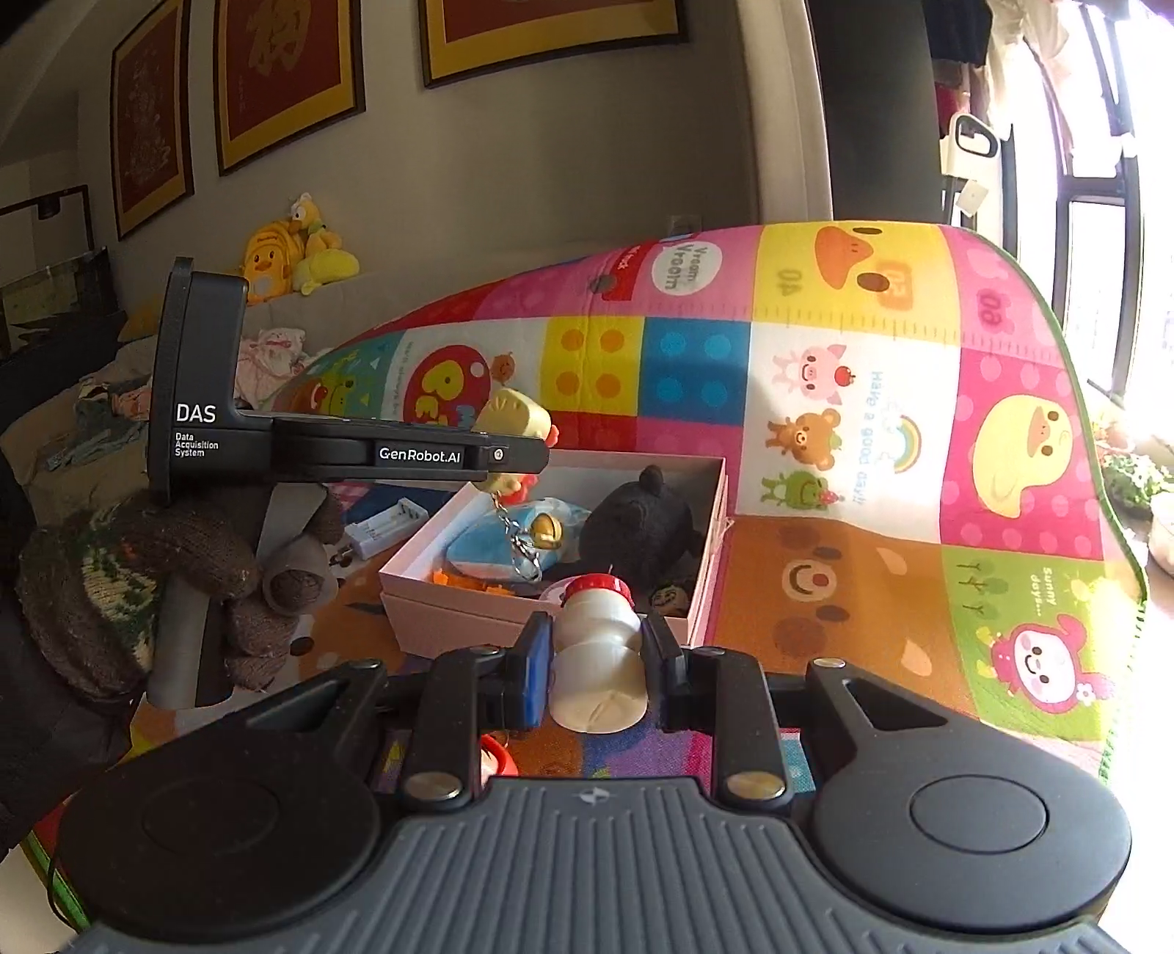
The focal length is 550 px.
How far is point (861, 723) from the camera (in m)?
0.07
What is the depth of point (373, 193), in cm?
129.5
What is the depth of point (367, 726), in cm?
7.2
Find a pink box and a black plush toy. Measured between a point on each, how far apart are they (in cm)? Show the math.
Pink box: at (434, 621), depth ~ 32.3 cm
Black plush toy: at (642, 528), depth ~ 35.6 cm
Gap in the image plane ~ 14.2 cm
Depth gap = 35.6 - 32.3 = 3.3 cm
Distance = sqrt(gap in the image plane**2 + depth gap**2) = sqrt(14.2**2 + 3.3**2) = 14.6 cm
